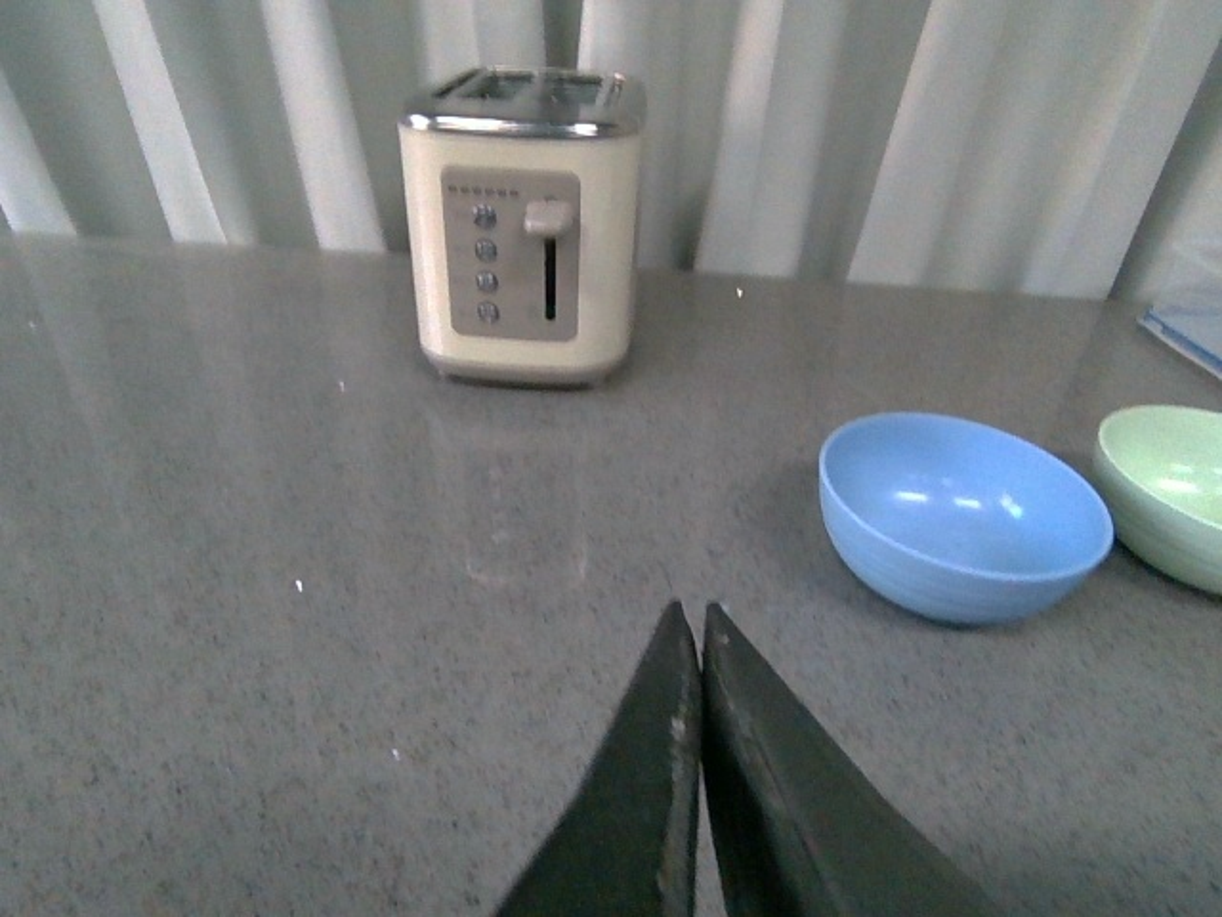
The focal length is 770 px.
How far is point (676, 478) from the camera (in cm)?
45.5
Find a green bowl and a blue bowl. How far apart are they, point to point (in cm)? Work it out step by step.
Green bowl: pixel (1156, 449), depth ≈ 44.2 cm
Blue bowl: pixel (969, 526), depth ≈ 40.6 cm
Gap in the image plane ≈ 13.5 cm
Depth gap = 44.2 - 40.6 = 3.6 cm
Total distance = √(gap in the image plane² + depth gap²) = √(13.5² + 3.6²) = 14.0 cm
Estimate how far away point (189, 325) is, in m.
0.620
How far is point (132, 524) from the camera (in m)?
0.401
